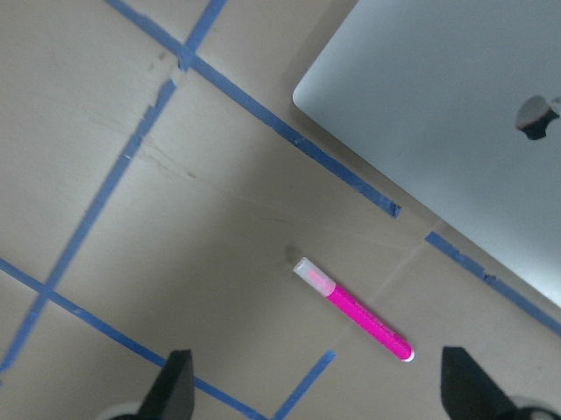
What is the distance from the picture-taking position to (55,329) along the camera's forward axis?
37.2cm

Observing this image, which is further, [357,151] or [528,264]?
[528,264]

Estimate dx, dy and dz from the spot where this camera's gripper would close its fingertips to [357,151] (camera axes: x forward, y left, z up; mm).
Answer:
(154, -45, 104)

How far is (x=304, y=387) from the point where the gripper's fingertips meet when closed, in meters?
0.248

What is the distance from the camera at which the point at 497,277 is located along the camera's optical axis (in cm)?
34.9

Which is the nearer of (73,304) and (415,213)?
(415,213)

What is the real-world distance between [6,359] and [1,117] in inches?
8.85

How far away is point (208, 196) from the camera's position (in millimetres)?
336

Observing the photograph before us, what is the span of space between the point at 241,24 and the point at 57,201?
20.9 centimetres

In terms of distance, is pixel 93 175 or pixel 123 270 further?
pixel 123 270

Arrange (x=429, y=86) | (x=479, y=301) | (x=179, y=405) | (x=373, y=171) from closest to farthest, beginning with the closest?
1. (x=179, y=405)
2. (x=429, y=86)
3. (x=373, y=171)
4. (x=479, y=301)

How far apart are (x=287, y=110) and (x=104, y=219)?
0.584 feet

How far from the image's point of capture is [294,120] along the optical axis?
31.9 cm

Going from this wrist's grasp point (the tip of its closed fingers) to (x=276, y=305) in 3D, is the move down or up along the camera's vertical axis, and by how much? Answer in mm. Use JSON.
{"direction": "down", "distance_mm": 26}

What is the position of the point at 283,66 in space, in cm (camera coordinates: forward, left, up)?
(30.8, -0.1, 11.1)

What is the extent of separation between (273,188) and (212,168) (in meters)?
0.052

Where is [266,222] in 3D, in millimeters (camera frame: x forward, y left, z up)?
(341, 14, -9)

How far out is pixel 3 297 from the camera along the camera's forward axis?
14.37 inches

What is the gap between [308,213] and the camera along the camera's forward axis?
1.111ft

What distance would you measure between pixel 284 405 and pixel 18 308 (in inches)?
10.28

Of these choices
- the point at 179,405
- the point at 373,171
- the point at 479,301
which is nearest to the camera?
the point at 179,405

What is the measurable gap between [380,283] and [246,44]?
224 millimetres

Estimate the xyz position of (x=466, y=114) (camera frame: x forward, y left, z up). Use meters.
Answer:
(0.305, -0.138, 0.073)

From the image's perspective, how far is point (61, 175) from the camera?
0.335 metres

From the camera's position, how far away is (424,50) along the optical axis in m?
0.294

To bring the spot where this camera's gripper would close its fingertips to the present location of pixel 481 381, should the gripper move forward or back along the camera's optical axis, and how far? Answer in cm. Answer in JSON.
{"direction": "back", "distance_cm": 4.1}

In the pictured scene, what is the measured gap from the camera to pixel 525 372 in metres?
0.374
